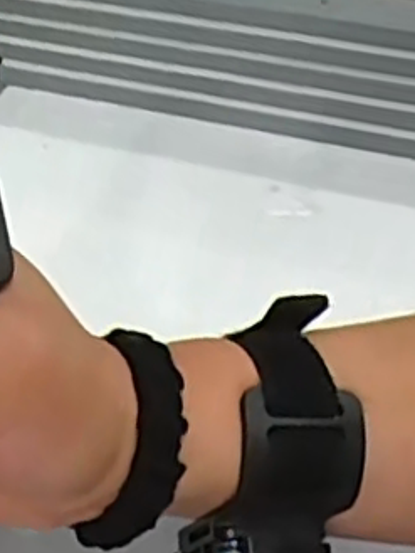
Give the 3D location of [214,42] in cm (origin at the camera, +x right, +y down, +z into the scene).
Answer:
(0.4, -14.8, 61.1)

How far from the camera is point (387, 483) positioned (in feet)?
0.913

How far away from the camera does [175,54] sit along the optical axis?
62.3 centimetres

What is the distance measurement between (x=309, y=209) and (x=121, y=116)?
16.0 centimetres

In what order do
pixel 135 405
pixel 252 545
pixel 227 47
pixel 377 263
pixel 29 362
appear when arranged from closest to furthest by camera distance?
pixel 29 362
pixel 135 405
pixel 252 545
pixel 377 263
pixel 227 47

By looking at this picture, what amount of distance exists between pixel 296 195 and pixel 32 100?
208 mm

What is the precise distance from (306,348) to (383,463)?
0.038m

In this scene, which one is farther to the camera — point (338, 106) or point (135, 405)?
point (338, 106)

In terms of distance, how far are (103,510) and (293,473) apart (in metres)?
0.052

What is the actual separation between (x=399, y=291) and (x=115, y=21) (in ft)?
0.830

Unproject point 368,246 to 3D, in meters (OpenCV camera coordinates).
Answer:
(0.091, -0.017, 0.554)

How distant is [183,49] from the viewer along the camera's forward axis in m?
0.620

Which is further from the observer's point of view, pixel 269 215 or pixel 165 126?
pixel 165 126

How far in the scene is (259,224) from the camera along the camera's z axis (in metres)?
0.566

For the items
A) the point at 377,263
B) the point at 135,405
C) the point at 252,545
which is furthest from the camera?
the point at 377,263

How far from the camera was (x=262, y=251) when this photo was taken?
0.545 meters

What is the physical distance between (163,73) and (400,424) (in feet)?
1.342

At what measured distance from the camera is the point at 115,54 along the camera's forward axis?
633mm

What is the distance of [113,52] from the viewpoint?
2.074 feet

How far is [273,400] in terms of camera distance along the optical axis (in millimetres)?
263

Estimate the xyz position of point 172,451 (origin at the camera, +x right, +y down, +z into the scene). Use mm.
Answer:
(-9, 45, 245)

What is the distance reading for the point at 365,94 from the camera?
61.0 cm

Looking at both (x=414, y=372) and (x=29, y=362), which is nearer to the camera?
(x=29, y=362)
